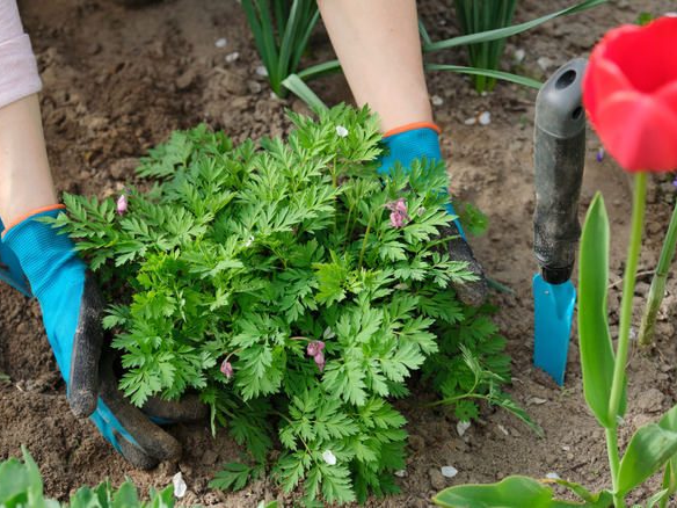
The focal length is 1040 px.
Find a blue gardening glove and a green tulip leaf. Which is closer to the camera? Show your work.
Blue gardening glove: at (88, 345), depth ≈ 81.9 cm
Green tulip leaf: at (597, 313), depth ≈ 64.5 cm
Depths: 64.5 < 81.9
Closer: green tulip leaf
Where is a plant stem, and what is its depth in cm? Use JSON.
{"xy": [625, 323], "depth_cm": 59.1}
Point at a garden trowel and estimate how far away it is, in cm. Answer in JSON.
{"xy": [558, 211], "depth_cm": 77.4}
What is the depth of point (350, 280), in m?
0.789
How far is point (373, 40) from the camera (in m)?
0.931
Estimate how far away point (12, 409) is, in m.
0.897
